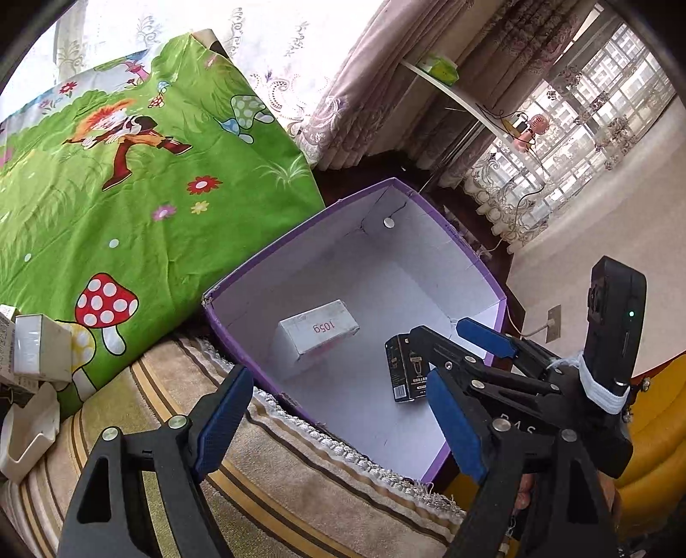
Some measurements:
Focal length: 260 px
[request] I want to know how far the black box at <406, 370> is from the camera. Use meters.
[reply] About 0.308 m.
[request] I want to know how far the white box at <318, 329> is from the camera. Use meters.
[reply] About 0.220 m.
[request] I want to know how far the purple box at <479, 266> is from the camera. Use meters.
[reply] About 0.337 m.
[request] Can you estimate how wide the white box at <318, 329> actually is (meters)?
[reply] About 0.032 m.
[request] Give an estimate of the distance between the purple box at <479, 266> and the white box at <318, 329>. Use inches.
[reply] About 10.1 in.
